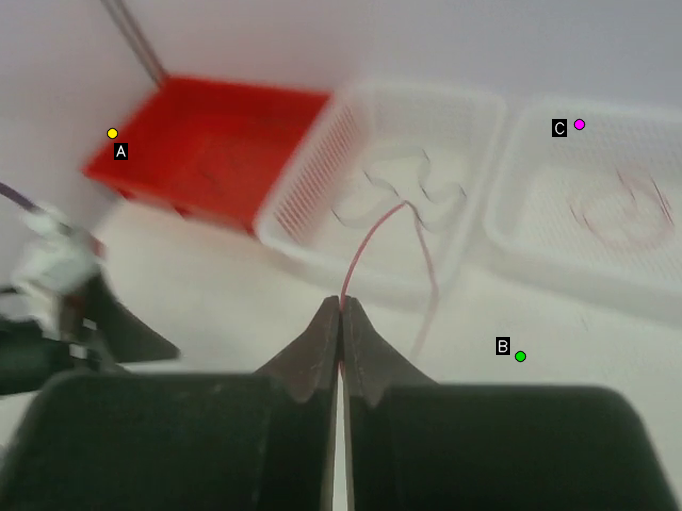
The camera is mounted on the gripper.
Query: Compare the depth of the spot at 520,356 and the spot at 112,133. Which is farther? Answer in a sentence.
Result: Between the spot at 520,356 and the spot at 112,133, the more distant from the lens is the spot at 112,133.
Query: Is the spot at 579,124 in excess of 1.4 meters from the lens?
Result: no
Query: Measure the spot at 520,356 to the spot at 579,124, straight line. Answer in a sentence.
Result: Between the spot at 520,356 and the spot at 579,124, the distance is 0.348 meters.
